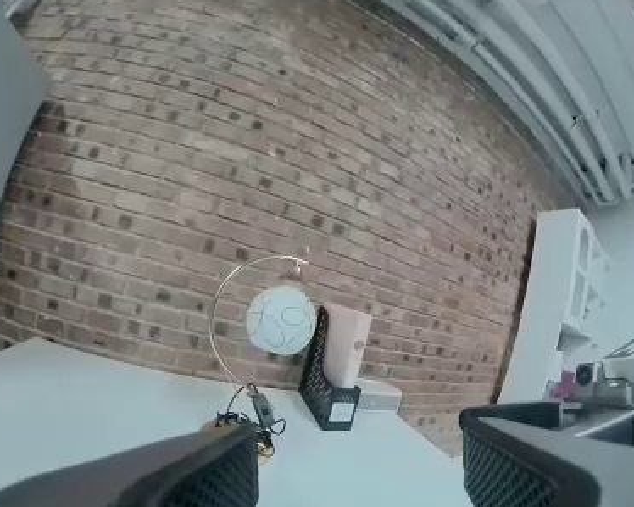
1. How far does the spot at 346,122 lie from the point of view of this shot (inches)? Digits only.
35.8
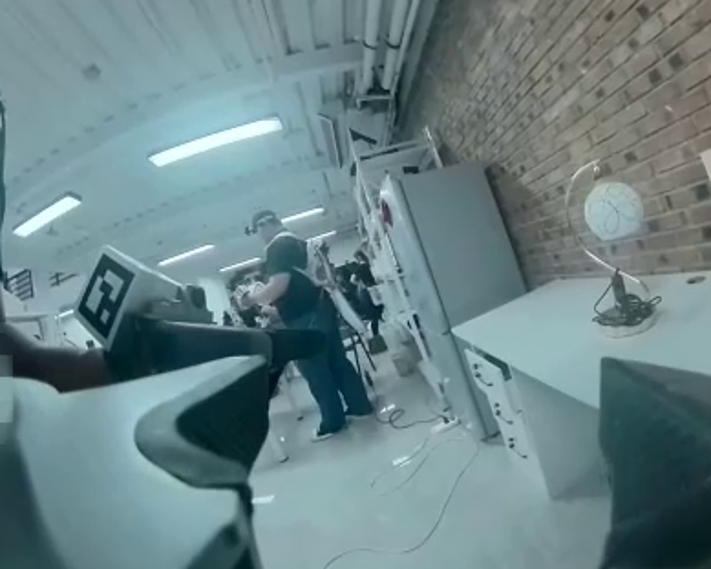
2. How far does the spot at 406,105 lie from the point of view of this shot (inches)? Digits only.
85.2
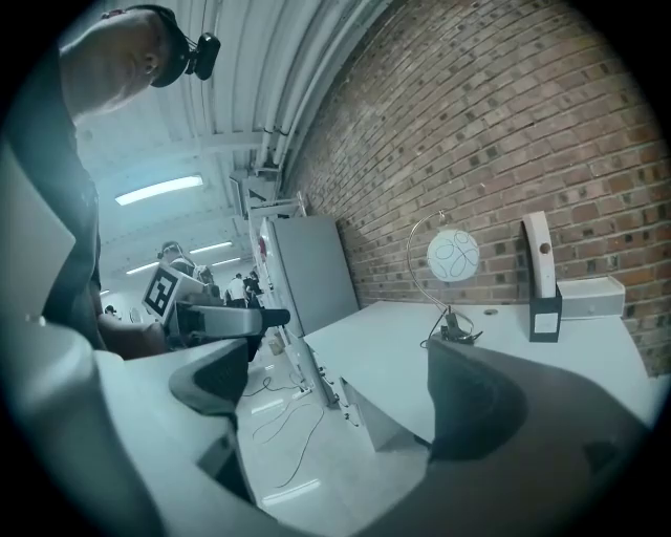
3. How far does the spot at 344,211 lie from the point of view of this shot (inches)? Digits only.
47.4
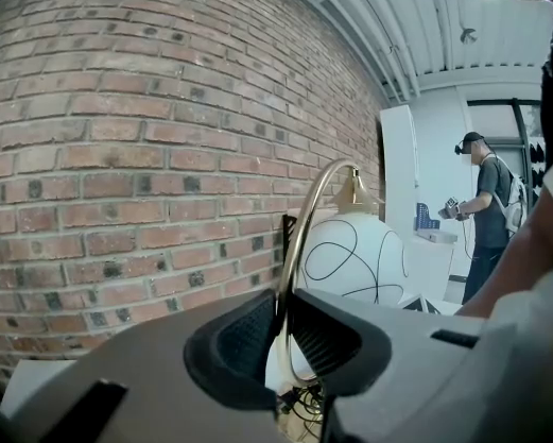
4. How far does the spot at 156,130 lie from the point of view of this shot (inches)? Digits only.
10.7
